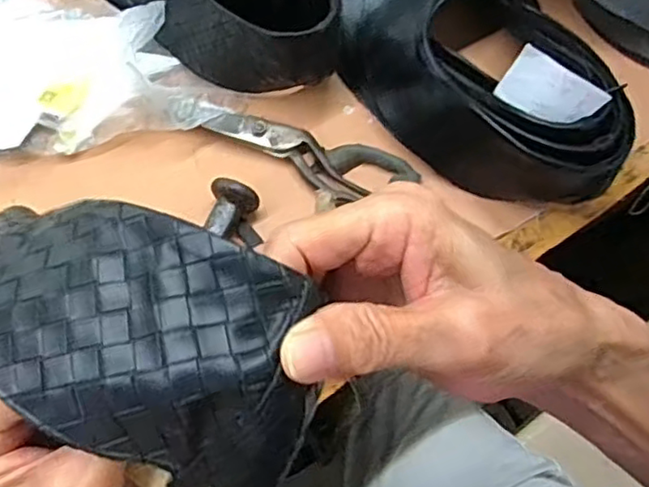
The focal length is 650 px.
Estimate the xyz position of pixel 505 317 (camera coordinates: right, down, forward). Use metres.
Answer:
(0.051, 0.021, 0.190)

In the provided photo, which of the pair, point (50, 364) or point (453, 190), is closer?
point (50, 364)

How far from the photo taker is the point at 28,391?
18.0cm

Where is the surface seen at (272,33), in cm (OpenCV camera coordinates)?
(-3.3, -13.2, 39.9)

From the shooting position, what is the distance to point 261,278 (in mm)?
183

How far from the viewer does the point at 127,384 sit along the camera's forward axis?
0.18 metres

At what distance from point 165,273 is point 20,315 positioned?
0.153 ft

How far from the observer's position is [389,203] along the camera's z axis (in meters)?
0.20

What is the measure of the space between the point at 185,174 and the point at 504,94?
217 millimetres

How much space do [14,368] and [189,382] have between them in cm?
5.4

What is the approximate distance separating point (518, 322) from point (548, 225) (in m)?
0.27

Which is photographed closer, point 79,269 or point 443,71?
point 79,269

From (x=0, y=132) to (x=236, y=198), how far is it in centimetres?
17.7

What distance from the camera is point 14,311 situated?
190mm

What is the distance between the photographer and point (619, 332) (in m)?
0.22

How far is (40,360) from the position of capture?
18.2 cm

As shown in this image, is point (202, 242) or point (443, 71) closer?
point (202, 242)

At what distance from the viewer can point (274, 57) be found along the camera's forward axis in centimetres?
41.2

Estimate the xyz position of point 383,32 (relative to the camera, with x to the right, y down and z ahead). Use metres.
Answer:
(0.041, -0.148, 0.450)

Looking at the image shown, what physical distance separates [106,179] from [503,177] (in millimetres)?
268

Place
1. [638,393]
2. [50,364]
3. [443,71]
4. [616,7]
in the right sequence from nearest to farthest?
[50,364]
[638,393]
[443,71]
[616,7]

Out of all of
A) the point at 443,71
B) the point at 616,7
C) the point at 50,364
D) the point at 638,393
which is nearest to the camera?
the point at 50,364

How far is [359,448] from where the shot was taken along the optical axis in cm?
56.6
